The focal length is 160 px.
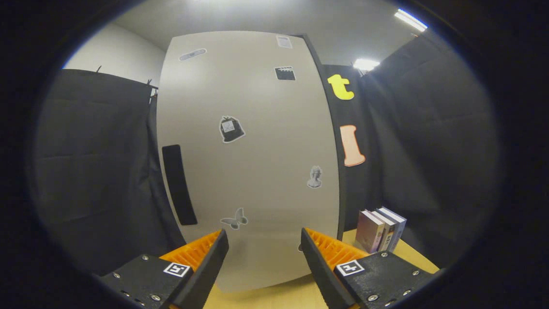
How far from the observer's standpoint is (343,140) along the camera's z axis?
93.5 cm

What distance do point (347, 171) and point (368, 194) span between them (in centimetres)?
25.4

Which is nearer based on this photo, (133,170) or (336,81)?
(133,170)

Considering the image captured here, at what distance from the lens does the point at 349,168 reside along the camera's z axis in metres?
0.913

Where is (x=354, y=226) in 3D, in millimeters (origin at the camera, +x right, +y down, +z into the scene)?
(544, 541, 866)

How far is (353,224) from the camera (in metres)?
0.868

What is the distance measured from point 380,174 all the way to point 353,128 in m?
0.405

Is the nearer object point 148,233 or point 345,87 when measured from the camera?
point 148,233

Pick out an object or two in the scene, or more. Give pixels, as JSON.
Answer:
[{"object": "black vertical handle", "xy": [179, 184]}, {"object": "light wooden table", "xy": [267, 307]}, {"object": "tall pale grey cabinet", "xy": [249, 162]}]

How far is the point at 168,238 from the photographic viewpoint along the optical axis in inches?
30.55

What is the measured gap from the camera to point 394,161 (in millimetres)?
814

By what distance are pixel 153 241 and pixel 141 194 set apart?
0.375 meters

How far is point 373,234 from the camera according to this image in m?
0.415

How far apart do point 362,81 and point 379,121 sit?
0.416m

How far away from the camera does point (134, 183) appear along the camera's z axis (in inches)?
27.41

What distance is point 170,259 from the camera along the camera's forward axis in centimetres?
6.6

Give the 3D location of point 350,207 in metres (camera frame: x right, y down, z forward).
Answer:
(0.491, 0.376, 0.884)
